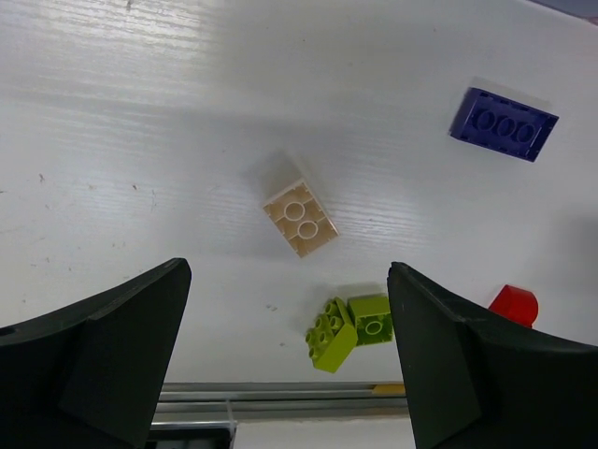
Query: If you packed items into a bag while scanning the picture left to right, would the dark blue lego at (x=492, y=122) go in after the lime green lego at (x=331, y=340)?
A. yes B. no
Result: A.
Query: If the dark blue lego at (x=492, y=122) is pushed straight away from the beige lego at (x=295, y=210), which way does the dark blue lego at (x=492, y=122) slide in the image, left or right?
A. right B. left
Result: A.
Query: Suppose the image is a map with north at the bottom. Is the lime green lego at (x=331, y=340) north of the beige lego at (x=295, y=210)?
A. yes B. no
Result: A.
